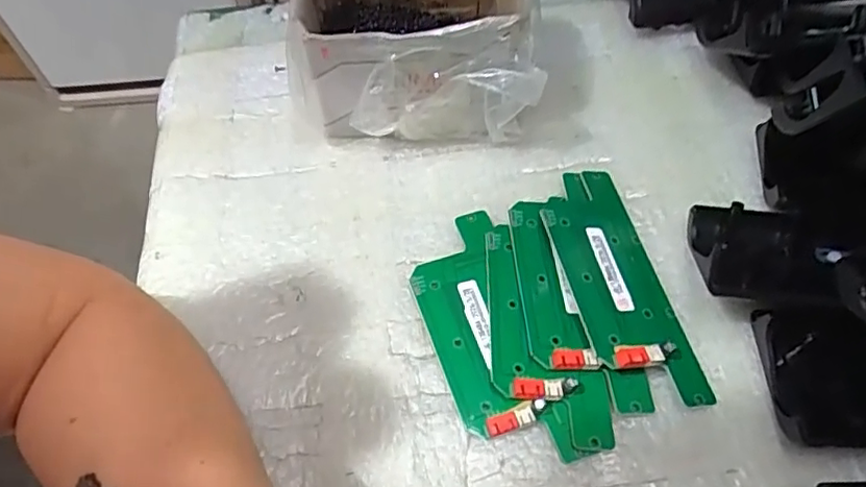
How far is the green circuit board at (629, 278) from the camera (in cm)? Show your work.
Edge pixels: (578, 172), (690, 406)
Real span ≈ 13.0 cm
Span in pixels = √((690 − 578)² + (406 − 172)²) = 259 px
Focal length ≈ 620 px
Distance = focal length × real span / span in pixels = 620 × 13.0 / 259 = 31.1 cm
